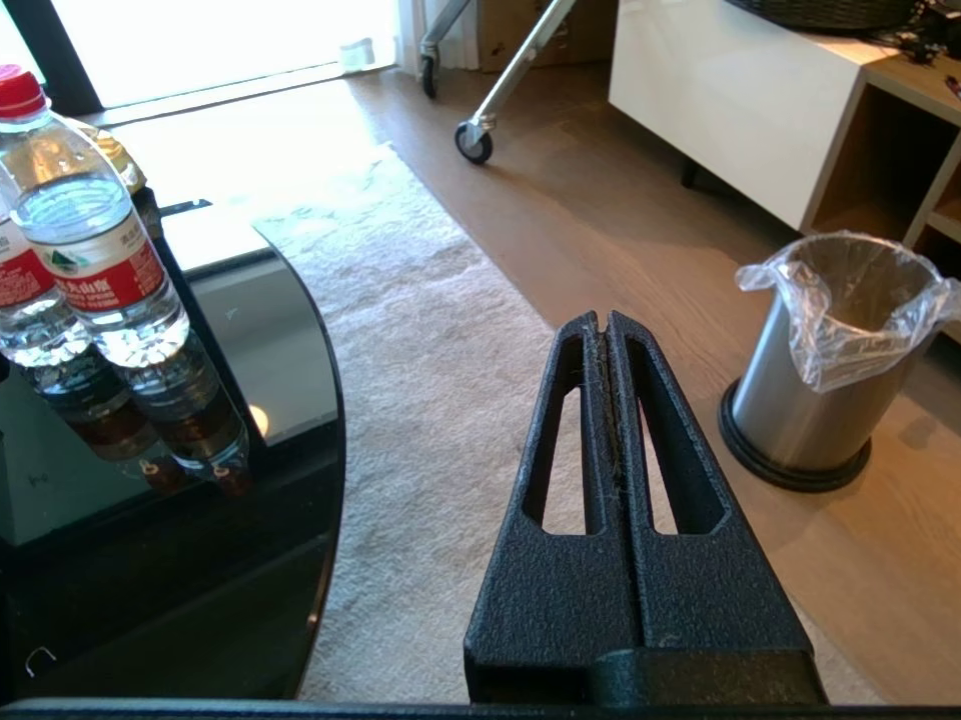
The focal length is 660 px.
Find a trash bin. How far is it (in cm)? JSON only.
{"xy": [863, 303], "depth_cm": 89.7}
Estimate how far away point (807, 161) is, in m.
1.138
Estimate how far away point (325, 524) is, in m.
0.403
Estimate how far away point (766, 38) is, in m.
1.105
